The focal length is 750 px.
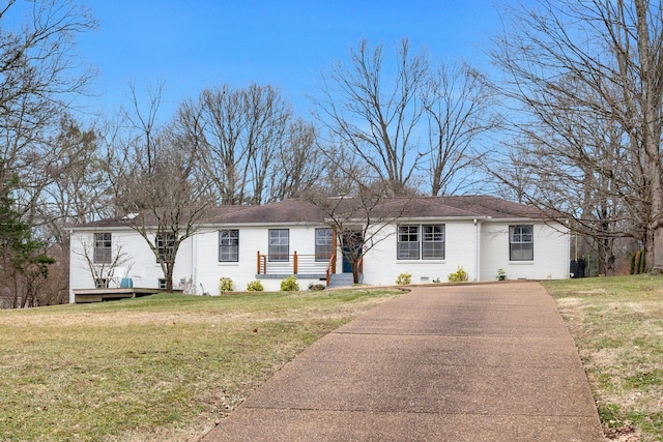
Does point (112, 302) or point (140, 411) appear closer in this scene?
point (140, 411)

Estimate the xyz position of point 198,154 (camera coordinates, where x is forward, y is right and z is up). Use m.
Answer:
(41.22, -7.35, 3.66)

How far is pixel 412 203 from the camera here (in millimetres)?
29984

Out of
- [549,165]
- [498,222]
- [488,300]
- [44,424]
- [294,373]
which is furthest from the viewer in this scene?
[498,222]

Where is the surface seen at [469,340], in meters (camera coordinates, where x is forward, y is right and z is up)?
(9.74, 1.80, -1.55)

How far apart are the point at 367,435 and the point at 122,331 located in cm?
612

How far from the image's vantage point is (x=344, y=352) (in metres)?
8.96

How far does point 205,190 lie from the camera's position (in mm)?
29797

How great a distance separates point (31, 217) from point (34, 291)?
23.4 ft

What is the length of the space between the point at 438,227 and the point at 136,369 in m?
22.3

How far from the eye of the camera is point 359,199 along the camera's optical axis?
30.8m

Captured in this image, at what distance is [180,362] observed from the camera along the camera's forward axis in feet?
26.6

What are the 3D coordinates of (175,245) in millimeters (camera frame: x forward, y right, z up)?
(26328, -5496, -876)

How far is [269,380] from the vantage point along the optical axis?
7.65m

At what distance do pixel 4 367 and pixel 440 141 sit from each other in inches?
1474

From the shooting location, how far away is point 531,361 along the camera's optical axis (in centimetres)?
834

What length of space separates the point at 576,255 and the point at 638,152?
54.5 feet

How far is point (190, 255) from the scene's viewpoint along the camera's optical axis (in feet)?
106

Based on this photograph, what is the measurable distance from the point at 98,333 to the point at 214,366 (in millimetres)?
3546

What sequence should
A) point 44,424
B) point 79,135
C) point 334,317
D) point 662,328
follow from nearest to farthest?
point 44,424 → point 662,328 → point 334,317 → point 79,135

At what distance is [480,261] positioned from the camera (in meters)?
29.3

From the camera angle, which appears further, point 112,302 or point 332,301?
point 112,302

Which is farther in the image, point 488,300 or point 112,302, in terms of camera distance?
point 112,302
